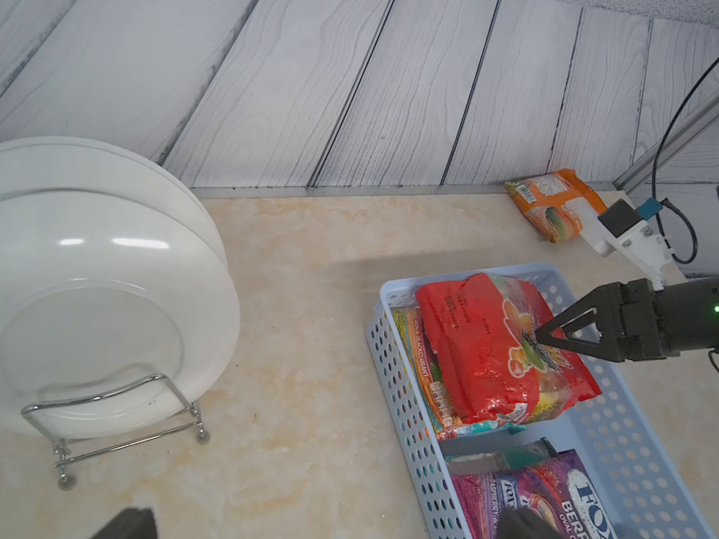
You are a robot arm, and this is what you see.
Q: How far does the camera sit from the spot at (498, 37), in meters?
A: about 0.495 m
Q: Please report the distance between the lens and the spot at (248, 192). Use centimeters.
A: about 50.7 cm
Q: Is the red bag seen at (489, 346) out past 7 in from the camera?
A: yes
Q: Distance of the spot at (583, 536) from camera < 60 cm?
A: yes
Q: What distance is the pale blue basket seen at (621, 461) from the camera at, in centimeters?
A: about 42.9 cm
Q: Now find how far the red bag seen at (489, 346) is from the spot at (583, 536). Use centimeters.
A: about 17.7 cm
